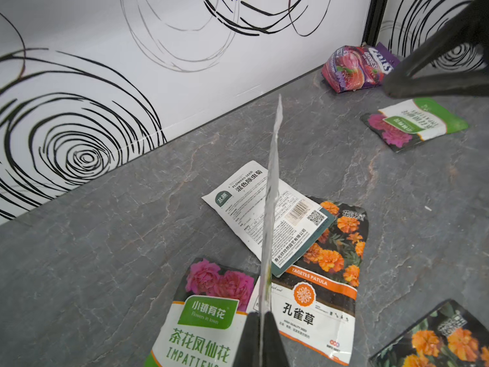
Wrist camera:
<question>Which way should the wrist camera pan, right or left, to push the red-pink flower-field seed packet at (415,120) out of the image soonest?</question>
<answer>left</answer>
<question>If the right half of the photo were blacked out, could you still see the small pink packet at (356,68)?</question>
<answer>no</answer>
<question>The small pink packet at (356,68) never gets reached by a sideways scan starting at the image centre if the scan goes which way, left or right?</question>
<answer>left</answer>
